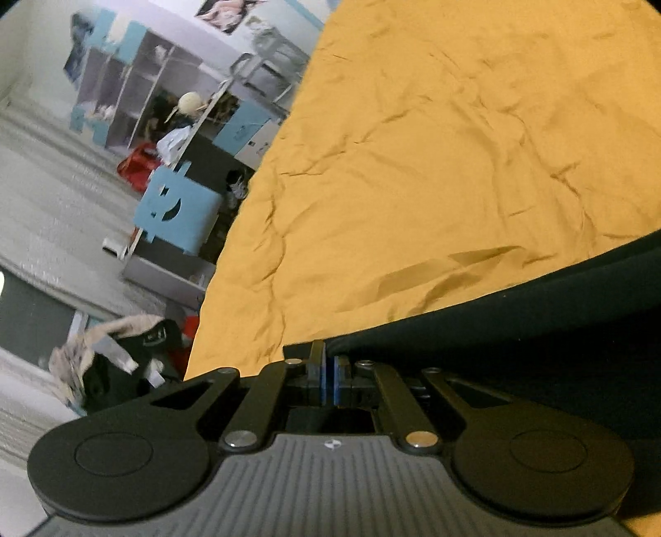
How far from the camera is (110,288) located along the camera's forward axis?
1.659 m

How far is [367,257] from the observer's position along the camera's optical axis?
30.7 centimetres

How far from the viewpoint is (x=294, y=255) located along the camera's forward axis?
1.281 ft

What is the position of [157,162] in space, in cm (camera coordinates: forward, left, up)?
(178.0, 120.2, 76.5)

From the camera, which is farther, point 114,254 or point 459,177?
point 114,254

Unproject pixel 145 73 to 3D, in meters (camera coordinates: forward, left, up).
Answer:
(1.347, 1.149, 1.226)

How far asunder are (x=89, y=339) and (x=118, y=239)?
73.4cm

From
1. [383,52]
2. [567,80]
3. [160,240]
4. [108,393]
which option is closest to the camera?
[567,80]

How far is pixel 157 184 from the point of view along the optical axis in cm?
133.5

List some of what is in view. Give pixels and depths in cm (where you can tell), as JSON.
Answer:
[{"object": "yellow-orange bed sheet", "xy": [434, 165], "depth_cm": 29.5}, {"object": "red bag", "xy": [136, 165], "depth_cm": 178.0}, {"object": "grey curtain", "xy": [50, 198]}, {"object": "dark pants", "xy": [537, 331]}]

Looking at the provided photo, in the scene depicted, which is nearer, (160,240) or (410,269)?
(410,269)

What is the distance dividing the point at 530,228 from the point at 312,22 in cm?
169.3

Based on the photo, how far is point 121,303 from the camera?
1.696m

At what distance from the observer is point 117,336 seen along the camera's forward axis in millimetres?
1425

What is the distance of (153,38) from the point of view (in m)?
1.103

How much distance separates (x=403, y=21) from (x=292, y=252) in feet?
2.025

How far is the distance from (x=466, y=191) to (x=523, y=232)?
0.071m

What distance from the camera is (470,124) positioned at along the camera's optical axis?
11.10 inches
